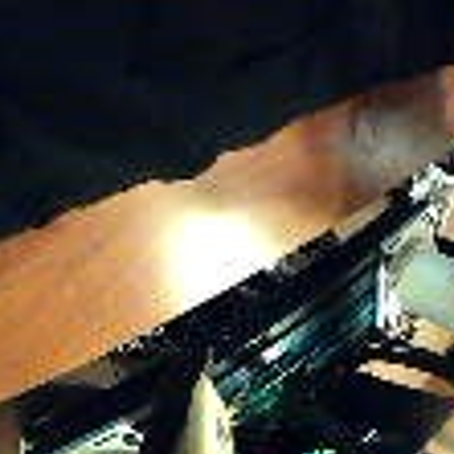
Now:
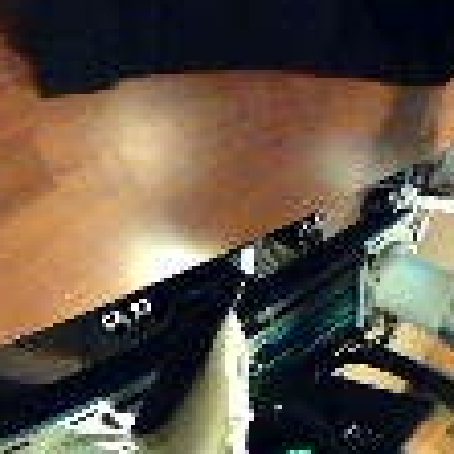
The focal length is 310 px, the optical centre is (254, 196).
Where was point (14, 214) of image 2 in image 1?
[9, 281]
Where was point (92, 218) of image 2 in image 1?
[84, 275]
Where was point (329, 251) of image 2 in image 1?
[347, 254]
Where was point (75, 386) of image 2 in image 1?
[100, 405]
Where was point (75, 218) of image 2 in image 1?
[68, 277]
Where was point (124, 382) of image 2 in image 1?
[145, 401]
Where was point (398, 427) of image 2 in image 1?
[421, 427]
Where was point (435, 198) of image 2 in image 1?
out of view
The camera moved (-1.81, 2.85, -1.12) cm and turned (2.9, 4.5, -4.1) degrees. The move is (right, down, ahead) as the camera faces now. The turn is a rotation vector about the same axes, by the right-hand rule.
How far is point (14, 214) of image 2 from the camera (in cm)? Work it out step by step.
Match in image 1: (9, 281)
Lens distortion: too large to triangulate
Depth by eye ≈ 11.7 cm
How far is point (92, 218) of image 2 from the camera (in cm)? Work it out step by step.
Match in image 1: (84, 275)
Lens distortion: too large to triangulate
Depth by eye ≈ 14.0 cm
